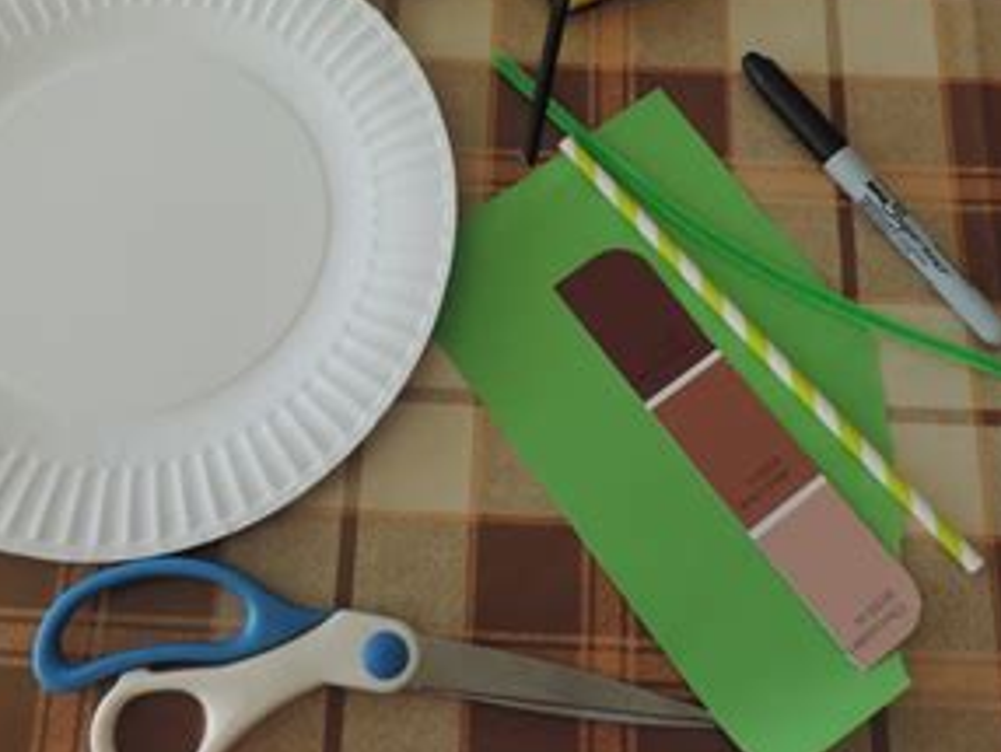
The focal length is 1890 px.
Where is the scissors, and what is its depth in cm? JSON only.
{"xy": [299, 669], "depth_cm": 58.7}
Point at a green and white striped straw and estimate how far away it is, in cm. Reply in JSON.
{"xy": [775, 358], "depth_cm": 63.0}
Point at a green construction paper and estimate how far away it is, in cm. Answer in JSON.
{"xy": [645, 463], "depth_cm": 62.4}
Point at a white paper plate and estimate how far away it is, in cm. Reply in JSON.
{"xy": [117, 246], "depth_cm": 63.8}
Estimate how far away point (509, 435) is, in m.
0.63
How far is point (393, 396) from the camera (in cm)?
61.4
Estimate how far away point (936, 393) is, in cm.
63.6
